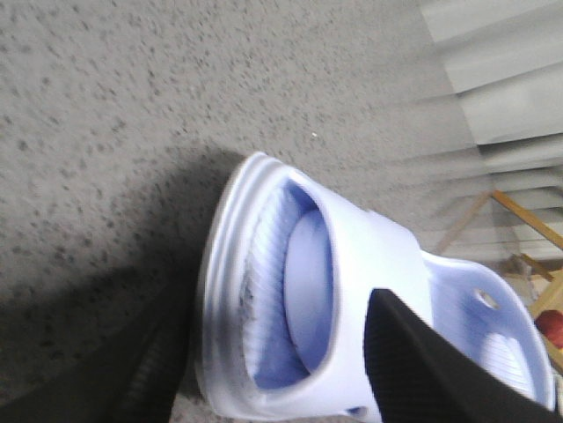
farthest of the point at (253, 326) and the point at (334, 33): The point at (334, 33).
the point at (187, 152) distance from lens: 7 inches.
distance camera to the point at (243, 33): 8 inches.
the point at (54, 191) / the point at (253, 326) distance: 3 inches.
